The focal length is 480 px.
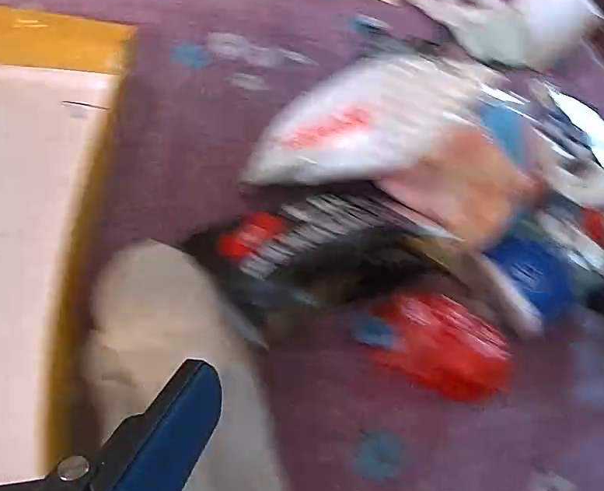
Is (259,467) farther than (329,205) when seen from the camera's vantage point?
No

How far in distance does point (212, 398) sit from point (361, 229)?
0.11m

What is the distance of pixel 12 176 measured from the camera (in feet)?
0.66

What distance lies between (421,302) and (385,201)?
52 mm

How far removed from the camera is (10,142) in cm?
21.0

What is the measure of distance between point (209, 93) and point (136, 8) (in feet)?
0.36

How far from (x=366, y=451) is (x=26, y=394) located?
0.14 metres

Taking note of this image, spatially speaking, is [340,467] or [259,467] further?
[340,467]

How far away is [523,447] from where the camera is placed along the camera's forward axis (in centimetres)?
20.1

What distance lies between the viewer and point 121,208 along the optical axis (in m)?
0.22

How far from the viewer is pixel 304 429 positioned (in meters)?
0.18

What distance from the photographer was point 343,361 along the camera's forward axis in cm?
20.7

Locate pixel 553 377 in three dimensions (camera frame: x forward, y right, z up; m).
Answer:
(0.232, 0.137, -0.076)

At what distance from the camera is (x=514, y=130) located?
0.28 metres

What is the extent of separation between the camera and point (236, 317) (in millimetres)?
175

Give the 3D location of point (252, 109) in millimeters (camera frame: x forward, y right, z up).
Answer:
(287, -33, 83)

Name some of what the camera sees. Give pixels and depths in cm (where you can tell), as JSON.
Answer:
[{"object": "yellow-rimmed box", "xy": [85, 186]}, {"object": "white cloth", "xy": [186, 349]}, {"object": "red plastic bag", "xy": [442, 345], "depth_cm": 18.5}]

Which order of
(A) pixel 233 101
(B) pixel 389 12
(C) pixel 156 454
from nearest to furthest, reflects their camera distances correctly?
(C) pixel 156 454 → (A) pixel 233 101 → (B) pixel 389 12
